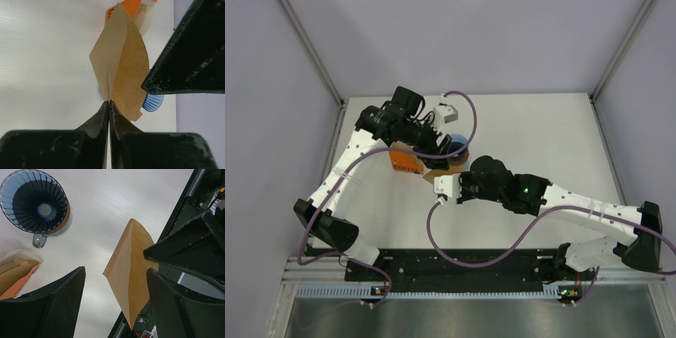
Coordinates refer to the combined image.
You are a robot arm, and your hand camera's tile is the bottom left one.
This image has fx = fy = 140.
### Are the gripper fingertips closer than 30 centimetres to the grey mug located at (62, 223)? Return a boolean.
True

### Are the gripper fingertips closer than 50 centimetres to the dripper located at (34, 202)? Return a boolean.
True

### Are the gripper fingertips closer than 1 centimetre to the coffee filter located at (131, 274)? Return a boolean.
False

